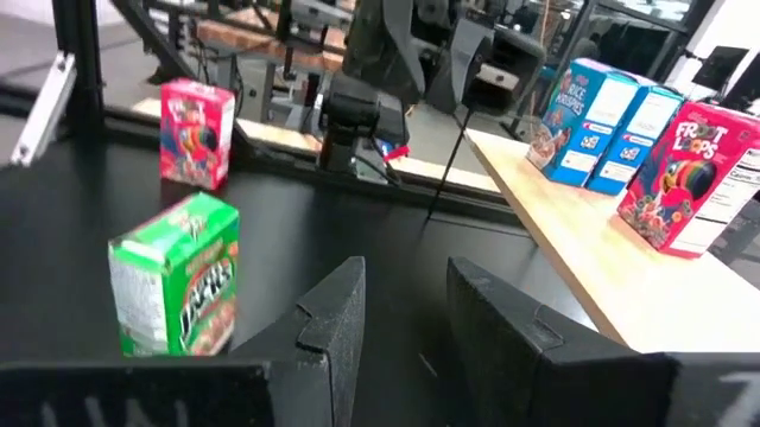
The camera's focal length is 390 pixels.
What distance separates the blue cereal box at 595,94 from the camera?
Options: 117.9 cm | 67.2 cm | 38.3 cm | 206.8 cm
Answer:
38.3 cm
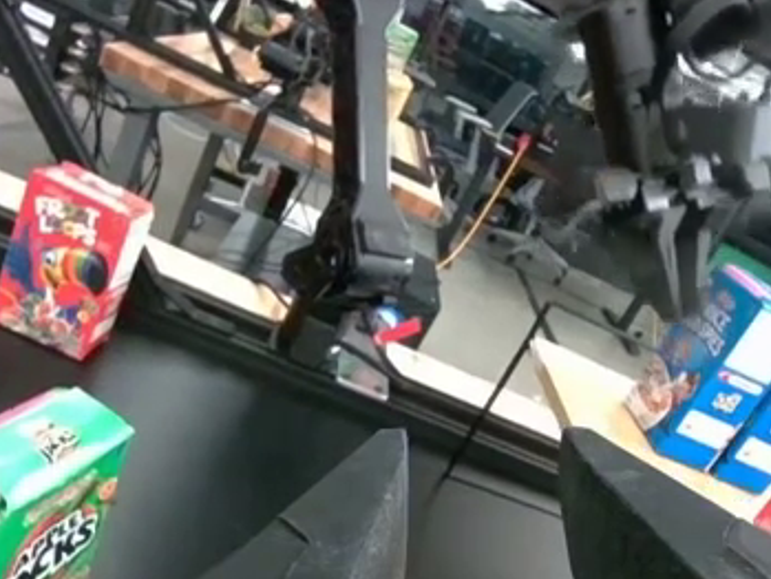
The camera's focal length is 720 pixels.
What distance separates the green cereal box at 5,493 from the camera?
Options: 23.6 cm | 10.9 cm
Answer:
23.6 cm
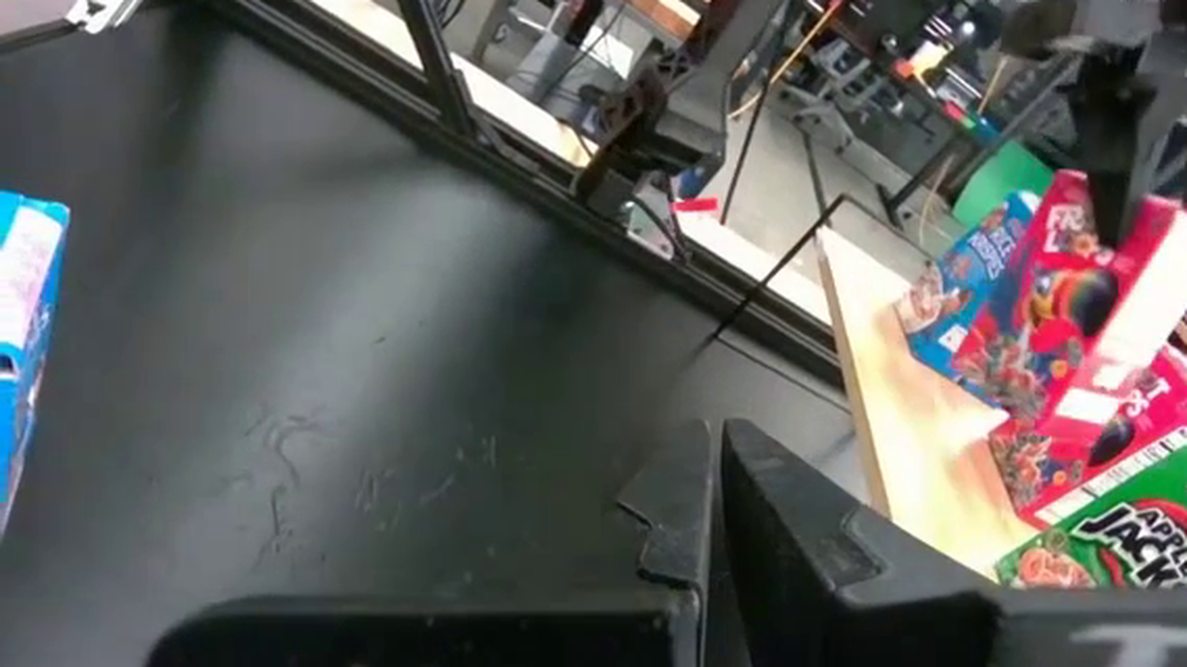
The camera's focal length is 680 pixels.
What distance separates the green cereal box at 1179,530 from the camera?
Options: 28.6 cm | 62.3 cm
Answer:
28.6 cm
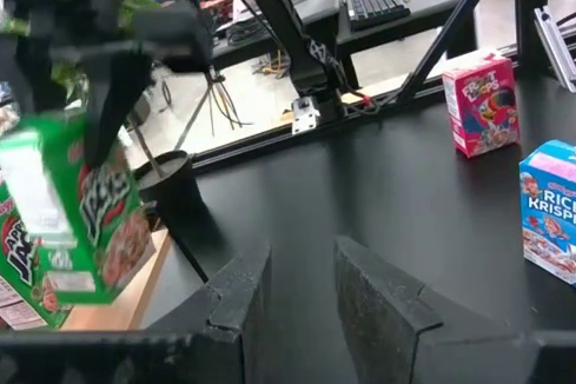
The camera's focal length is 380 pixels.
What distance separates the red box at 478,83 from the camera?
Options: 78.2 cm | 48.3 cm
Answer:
48.3 cm
